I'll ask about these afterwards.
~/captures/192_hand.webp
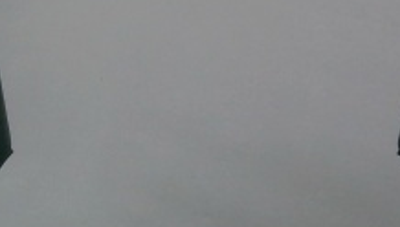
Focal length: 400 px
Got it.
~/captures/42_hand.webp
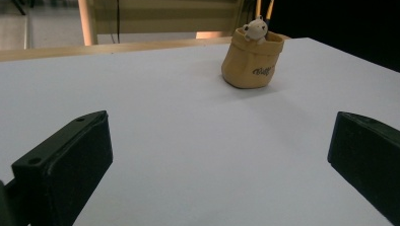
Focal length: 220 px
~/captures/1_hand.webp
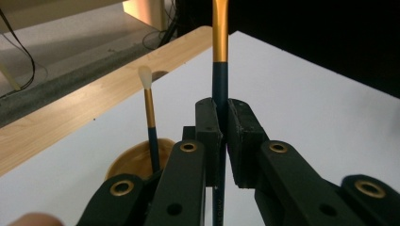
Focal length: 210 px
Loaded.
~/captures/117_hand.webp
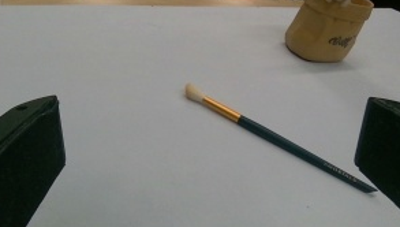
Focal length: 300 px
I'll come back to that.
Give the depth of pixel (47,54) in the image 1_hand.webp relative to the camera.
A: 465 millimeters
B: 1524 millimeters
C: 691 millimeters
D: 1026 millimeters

B

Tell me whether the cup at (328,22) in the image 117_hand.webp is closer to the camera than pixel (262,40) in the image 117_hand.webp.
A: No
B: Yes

B

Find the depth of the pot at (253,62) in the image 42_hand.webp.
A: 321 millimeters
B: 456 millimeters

A

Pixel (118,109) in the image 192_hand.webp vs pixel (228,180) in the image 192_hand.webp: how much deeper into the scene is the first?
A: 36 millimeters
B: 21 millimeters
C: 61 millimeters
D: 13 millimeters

A

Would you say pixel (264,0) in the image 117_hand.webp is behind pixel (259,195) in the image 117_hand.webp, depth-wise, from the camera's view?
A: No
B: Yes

B

